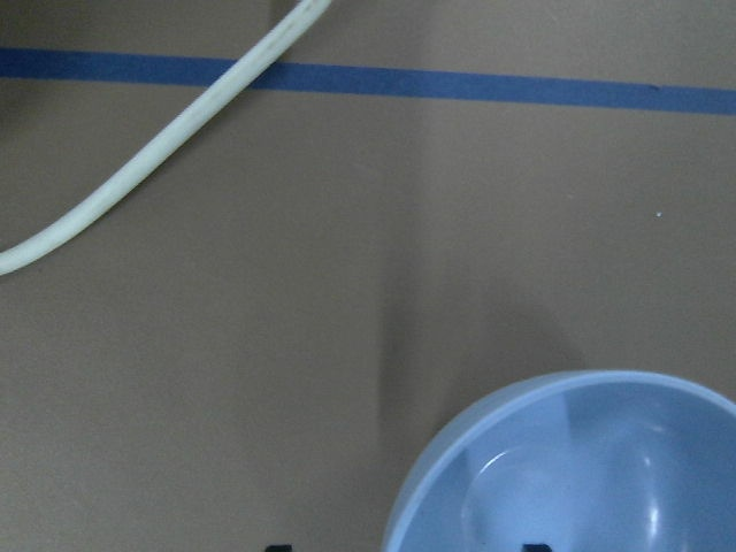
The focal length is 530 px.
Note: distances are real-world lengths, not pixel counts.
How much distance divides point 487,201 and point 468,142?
23 mm

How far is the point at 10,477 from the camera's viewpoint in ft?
0.610

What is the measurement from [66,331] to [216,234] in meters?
0.062

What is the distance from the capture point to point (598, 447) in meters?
0.195

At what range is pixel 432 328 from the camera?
202mm

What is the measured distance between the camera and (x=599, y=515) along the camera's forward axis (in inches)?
7.80

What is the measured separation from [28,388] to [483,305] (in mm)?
166

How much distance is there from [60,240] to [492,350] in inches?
6.30

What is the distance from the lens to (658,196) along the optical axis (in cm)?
21.1

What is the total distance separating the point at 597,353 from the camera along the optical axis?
21.1 cm

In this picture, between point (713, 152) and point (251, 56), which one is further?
point (713, 152)

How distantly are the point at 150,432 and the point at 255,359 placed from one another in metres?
0.045

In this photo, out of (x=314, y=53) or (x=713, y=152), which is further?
(x=713, y=152)

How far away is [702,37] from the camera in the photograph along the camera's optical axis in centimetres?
21.0

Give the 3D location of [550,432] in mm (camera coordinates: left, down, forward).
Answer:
(-66, 56, 193)

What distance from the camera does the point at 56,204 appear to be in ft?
0.601

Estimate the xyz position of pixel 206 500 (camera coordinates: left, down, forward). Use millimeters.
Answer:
(59, 81, 195)

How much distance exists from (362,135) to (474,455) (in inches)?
4.83

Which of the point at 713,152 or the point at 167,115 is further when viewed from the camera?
the point at 713,152

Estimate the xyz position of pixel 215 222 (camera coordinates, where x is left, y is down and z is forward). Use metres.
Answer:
(0.054, -0.020, 0.190)

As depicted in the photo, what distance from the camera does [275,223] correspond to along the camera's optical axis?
0.193m
